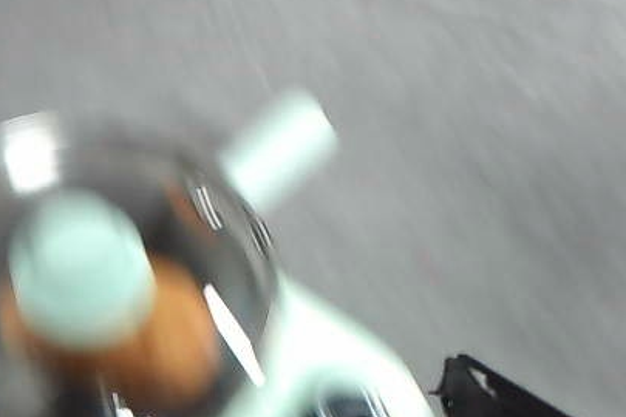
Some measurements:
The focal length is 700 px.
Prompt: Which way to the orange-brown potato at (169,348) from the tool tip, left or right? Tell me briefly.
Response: Confirmed: left.

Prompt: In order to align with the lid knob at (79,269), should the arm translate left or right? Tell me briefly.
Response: Looks like left.

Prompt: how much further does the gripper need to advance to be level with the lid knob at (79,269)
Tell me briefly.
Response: About 10.7 cm, forward only.

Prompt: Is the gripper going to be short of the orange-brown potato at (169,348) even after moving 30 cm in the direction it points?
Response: no

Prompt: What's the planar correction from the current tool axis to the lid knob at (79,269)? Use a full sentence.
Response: The gripper should go 4.7 cm to the left and 2.9 cm down.

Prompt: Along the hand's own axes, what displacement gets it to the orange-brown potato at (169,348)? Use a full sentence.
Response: Move the gripper 2.0 cm to the left, 7.4 cm down and 13.2 cm forward.

